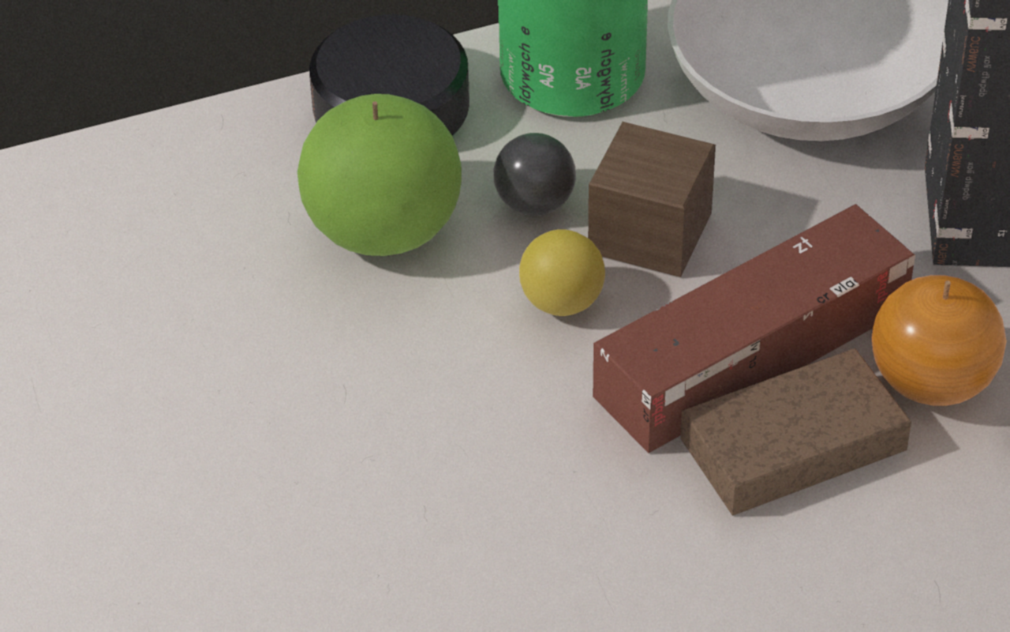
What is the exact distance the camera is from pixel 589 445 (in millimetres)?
1212

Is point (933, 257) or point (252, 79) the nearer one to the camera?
point (933, 257)

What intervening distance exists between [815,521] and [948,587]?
69 millimetres

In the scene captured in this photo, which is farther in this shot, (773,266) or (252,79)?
(252,79)

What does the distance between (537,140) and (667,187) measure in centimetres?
7.8

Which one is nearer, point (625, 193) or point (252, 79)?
point (625, 193)

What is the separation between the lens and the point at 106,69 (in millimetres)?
1813

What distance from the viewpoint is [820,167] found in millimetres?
1344

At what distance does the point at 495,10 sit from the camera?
1909 mm

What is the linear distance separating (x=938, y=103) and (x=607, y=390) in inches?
9.21

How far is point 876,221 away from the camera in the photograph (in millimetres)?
1258

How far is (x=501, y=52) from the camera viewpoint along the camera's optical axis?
137.4cm

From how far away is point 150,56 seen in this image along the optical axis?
1.819 meters

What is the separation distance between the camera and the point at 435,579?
3.800 feet

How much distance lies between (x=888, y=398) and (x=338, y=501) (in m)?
0.263

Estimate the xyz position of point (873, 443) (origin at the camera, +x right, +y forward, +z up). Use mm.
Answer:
(172, 1190, -60)

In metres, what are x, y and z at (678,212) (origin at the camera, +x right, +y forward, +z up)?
(0.086, 1.256, 0.051)

